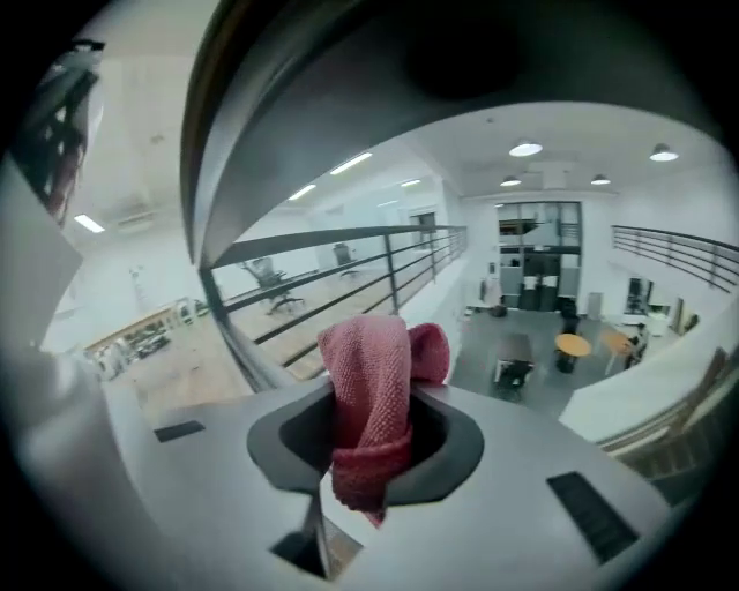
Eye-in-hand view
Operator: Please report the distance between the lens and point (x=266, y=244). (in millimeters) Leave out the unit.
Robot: 782
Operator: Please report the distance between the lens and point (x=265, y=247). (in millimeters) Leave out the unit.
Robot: 781
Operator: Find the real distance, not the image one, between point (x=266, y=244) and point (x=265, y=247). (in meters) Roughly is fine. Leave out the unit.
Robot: 0.02
